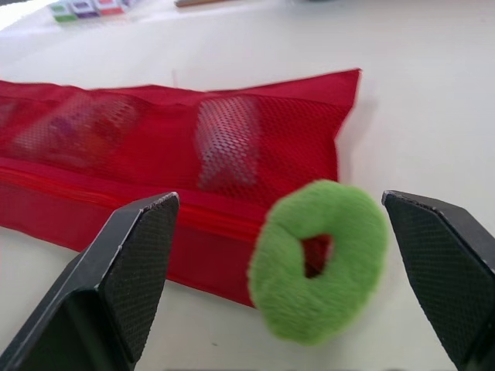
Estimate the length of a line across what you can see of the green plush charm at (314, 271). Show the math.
Real span ≈ 6.9 cm
Edges: (293, 340), (341, 184)
Span in pixels = √((341 - 293)² + (340 - 184)²) = 163 px
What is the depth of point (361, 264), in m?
0.12
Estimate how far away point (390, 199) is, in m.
0.10
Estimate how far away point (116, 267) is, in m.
0.06
